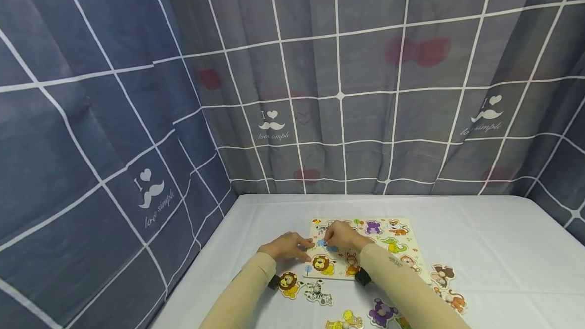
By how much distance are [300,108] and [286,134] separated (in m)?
0.11

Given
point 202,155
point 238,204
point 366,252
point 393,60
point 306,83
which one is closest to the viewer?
point 366,252

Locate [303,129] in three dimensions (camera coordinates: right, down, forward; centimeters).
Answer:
(3.5, -12.5, 73.9)

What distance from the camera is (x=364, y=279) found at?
0.50 metres

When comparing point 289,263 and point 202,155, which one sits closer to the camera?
point 289,263

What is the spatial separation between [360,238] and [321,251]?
149 millimetres

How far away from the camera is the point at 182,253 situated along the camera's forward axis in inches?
23.78

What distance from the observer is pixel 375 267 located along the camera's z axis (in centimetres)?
45.2

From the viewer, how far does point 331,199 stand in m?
0.85

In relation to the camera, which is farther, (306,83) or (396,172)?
(396,172)

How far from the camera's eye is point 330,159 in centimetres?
77.7

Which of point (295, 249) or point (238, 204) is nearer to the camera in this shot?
point (295, 249)

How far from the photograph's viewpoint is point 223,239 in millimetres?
740

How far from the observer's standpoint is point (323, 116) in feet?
2.28

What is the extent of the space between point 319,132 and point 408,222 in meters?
0.41

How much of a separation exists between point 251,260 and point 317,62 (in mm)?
564

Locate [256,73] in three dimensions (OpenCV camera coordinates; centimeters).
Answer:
(-10.4, -29.4, 67.3)

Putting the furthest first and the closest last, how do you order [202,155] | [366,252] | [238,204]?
[238,204] → [202,155] → [366,252]

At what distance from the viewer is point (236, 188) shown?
3.111ft

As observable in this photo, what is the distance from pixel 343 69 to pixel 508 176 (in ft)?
2.04

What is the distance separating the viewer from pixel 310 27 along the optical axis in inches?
22.13

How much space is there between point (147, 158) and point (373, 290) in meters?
0.58

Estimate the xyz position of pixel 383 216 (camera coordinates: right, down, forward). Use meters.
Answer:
(0.291, 0.185, 0.718)
